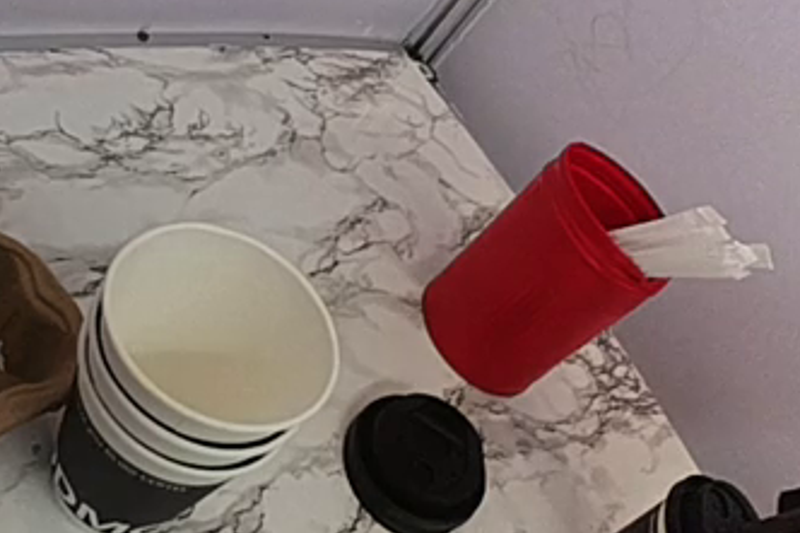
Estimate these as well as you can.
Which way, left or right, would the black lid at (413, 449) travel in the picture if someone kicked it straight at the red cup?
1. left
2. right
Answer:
2
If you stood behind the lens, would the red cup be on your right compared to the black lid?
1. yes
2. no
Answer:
1
